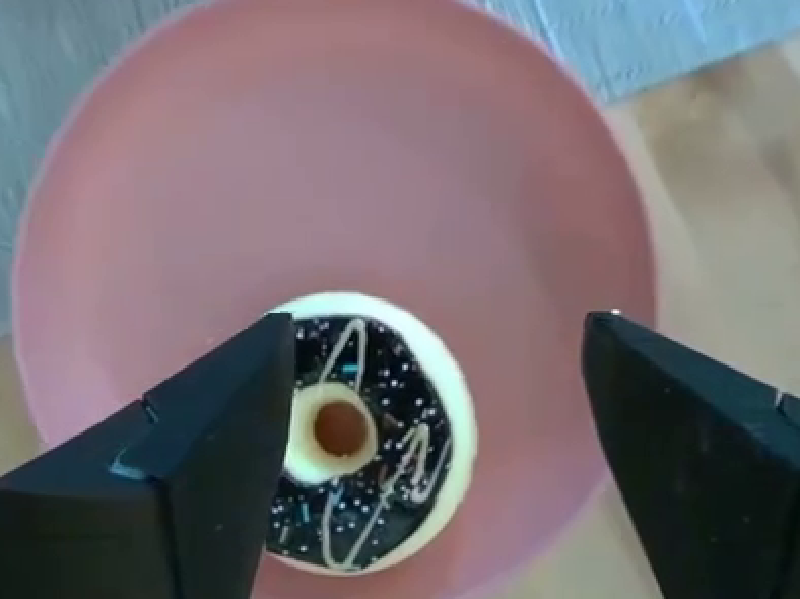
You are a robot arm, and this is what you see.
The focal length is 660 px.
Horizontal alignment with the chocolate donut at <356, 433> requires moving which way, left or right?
Left
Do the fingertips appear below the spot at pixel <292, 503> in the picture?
No
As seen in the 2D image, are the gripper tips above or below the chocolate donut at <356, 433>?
Above
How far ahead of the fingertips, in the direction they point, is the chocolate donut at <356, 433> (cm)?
Approximately 6.8 centimetres
